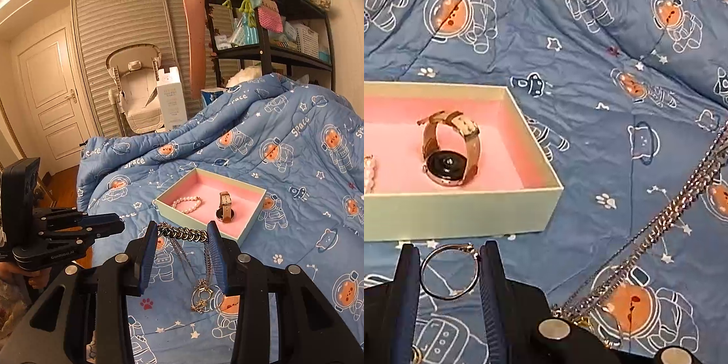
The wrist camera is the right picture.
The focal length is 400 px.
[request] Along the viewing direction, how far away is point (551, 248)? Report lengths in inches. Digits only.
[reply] 12.8
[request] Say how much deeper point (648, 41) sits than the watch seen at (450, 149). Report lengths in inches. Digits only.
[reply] 9.3
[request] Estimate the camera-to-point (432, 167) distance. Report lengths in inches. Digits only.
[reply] 13.4
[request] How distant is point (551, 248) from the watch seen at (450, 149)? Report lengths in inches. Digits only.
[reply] 5.5
